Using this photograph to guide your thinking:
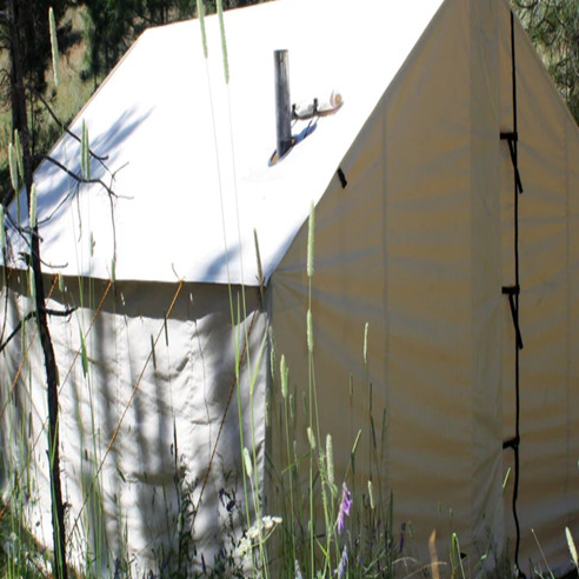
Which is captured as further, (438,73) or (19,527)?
(438,73)

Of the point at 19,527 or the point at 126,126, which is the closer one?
the point at 19,527

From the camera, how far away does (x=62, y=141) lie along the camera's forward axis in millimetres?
5562

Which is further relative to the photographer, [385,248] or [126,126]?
[126,126]

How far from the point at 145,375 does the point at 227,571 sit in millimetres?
847

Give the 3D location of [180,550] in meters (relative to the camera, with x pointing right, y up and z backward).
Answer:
(-0.33, -0.79, -2.91)

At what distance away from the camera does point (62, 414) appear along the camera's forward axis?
447 centimetres

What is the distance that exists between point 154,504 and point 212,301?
0.88 meters

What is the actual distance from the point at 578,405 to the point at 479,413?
837 millimetres

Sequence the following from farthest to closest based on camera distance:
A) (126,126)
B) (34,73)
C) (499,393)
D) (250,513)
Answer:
(34,73) → (126,126) → (499,393) → (250,513)

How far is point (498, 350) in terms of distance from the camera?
3952 mm

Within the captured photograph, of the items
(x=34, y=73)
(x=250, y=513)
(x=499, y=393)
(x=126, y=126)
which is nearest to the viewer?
(x=250, y=513)

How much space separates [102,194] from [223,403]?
1.56 metres

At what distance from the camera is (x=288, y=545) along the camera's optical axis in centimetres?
233

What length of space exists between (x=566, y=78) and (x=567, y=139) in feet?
5.25

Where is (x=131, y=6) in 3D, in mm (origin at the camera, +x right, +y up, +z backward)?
(-1831, 3274, -11133)

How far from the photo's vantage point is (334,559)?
10.9ft

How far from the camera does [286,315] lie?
3163 millimetres

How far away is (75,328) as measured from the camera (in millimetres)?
4250

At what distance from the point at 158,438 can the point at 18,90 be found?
1.68 metres

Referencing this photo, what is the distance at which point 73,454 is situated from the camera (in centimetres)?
439

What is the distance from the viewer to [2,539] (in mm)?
4229

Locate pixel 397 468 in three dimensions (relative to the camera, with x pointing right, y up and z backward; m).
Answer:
(0.40, -0.66, -3.54)
